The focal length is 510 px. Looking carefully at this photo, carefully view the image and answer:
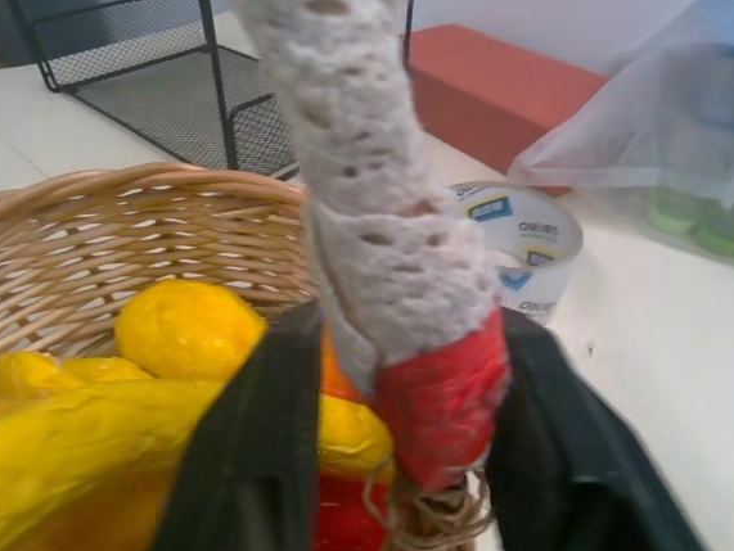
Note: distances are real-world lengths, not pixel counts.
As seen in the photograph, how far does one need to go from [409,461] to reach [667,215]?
0.385 metres

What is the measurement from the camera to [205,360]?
7.58 inches

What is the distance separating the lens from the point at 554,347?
71 mm

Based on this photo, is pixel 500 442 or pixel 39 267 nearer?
pixel 500 442

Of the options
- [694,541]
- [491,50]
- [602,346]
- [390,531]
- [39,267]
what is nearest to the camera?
[694,541]

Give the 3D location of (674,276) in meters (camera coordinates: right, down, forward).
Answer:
(0.207, 0.001, 0.344)

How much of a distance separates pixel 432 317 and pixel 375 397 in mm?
15

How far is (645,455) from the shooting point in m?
0.062

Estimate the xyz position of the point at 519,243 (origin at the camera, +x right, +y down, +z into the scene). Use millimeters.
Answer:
(98, -20, 328)

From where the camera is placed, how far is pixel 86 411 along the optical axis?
0.102 m

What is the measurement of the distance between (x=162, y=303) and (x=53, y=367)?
0.165ft

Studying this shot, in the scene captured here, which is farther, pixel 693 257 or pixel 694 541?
pixel 693 257

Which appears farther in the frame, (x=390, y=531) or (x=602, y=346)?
(x=602, y=346)

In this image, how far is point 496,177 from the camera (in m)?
0.439

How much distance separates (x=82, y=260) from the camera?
207mm

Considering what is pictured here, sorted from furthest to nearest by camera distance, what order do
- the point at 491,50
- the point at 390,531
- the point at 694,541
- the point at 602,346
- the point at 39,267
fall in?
the point at 491,50, the point at 602,346, the point at 39,267, the point at 390,531, the point at 694,541

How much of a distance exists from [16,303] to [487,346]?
0.199m

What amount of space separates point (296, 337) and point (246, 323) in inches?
5.43

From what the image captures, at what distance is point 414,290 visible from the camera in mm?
60

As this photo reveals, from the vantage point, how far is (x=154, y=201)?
0.207 meters

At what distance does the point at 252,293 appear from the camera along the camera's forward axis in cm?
23.4

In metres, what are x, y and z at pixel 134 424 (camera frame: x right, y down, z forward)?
(-0.049, 0.031, 0.104)
